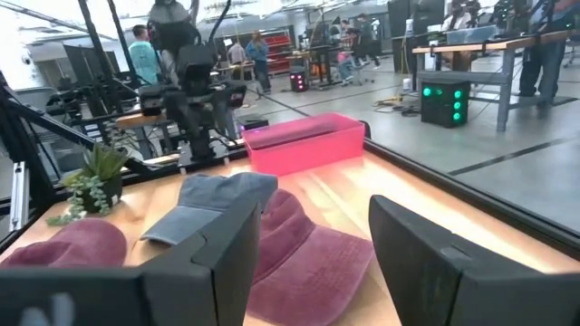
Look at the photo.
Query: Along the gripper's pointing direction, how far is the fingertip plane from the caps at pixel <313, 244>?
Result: 6.8 inches.
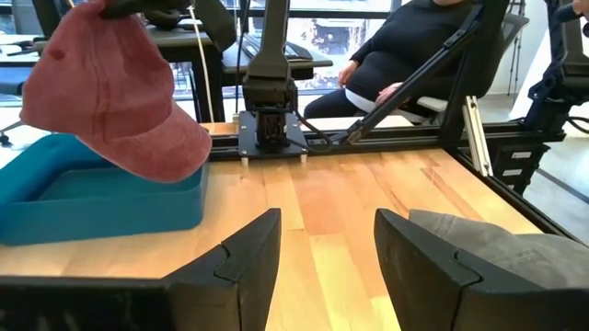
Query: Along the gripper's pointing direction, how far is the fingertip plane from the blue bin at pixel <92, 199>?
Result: 8.2 inches.
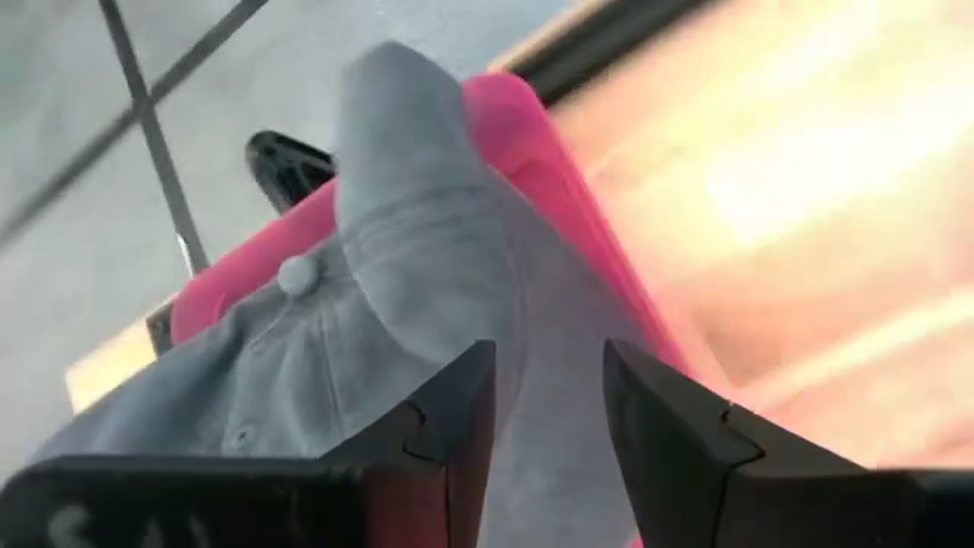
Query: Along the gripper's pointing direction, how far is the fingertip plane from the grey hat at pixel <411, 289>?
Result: 1.5 inches.
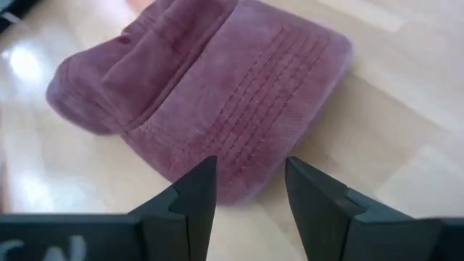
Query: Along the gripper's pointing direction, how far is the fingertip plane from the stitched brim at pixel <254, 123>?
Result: 0.8 inches.
